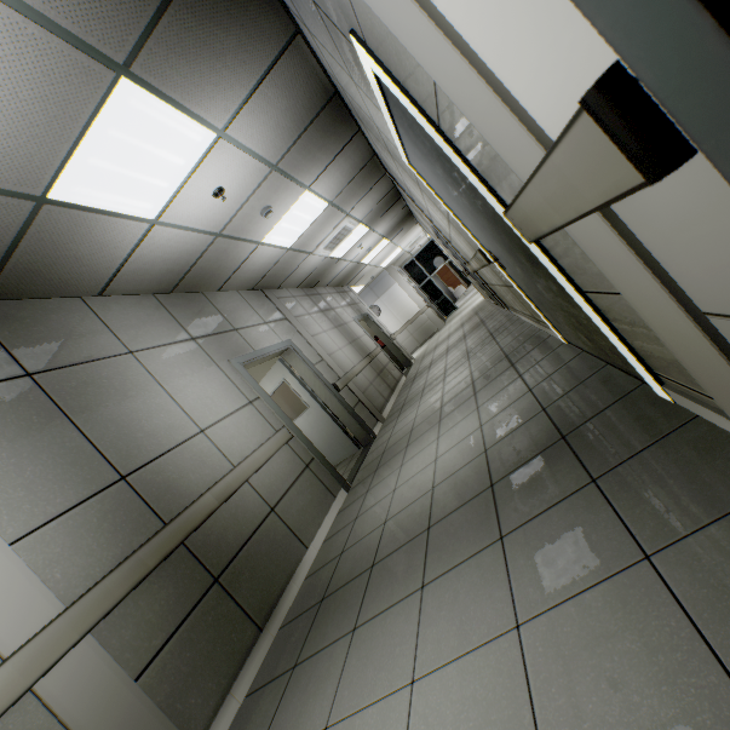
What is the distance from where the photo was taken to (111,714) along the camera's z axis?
76.9 inches

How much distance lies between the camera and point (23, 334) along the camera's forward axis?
9.88 feet

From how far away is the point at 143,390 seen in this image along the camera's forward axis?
3.51 m

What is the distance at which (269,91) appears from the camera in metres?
3.26

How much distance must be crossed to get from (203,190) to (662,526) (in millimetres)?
4122

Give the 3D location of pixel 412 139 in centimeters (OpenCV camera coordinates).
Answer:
(30, -140, 240)

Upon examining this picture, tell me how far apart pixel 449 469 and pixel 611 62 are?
9.06 ft

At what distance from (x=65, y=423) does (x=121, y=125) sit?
6.79 feet

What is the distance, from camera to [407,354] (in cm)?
1267

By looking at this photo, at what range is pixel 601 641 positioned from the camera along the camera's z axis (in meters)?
1.12

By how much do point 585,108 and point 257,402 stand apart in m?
4.46

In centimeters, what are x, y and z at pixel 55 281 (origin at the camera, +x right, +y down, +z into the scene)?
(-259, -70, 328)

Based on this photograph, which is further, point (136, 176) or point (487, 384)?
point (487, 384)

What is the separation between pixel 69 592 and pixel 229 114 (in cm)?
347

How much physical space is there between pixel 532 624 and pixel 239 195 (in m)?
4.37

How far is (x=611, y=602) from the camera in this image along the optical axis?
119 cm

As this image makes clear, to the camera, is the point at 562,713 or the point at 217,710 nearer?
the point at 562,713

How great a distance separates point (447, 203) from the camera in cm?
324

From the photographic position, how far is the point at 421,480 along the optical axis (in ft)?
10.7

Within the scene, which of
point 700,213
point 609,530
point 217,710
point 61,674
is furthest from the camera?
point 217,710

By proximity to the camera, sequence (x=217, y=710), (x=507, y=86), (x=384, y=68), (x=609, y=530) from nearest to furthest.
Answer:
(x=507, y=86)
(x=609, y=530)
(x=384, y=68)
(x=217, y=710)

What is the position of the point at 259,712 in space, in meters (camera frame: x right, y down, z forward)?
(-0.58, 1.93, 2.17)
